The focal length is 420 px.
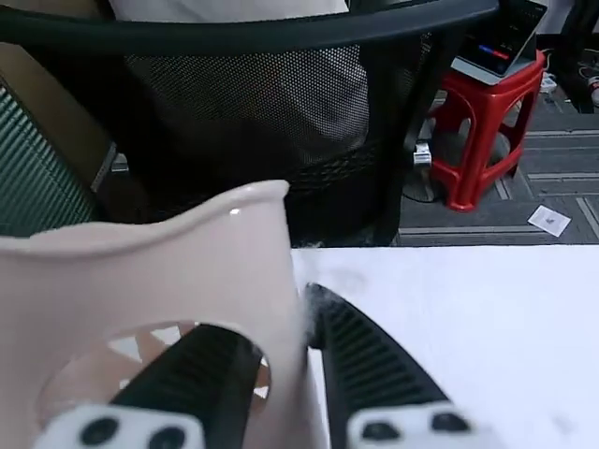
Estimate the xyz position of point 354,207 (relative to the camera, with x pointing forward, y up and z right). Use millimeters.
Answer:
(710, 30, 76)

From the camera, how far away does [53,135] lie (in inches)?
42.97

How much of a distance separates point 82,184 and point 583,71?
6.330 ft

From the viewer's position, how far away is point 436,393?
8.9 cm

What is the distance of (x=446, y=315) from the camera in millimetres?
361

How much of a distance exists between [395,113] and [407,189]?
915 mm

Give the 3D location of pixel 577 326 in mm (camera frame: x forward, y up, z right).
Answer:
(349, -84, 221)

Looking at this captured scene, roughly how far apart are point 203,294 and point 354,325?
0.041 metres

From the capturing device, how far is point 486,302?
36.7cm

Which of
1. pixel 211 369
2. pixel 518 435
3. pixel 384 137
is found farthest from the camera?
pixel 384 137

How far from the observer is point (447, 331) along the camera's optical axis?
0.352m

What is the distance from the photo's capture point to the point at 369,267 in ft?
1.300

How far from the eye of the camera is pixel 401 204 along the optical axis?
1422 mm

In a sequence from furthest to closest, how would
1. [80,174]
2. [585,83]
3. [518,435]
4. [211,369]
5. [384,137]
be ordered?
[585,83] → [80,174] → [384,137] → [518,435] → [211,369]

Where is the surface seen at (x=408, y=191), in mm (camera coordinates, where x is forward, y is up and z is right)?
(1455, 116, 343)

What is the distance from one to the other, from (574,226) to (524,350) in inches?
47.00

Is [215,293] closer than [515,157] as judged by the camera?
Yes

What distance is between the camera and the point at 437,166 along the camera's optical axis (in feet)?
4.402

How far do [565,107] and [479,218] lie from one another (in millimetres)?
734

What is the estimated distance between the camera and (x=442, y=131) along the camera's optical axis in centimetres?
156.3

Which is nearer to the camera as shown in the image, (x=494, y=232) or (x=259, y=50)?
(x=259, y=50)

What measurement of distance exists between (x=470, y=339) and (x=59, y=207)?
1.134m

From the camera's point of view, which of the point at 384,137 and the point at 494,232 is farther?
the point at 494,232
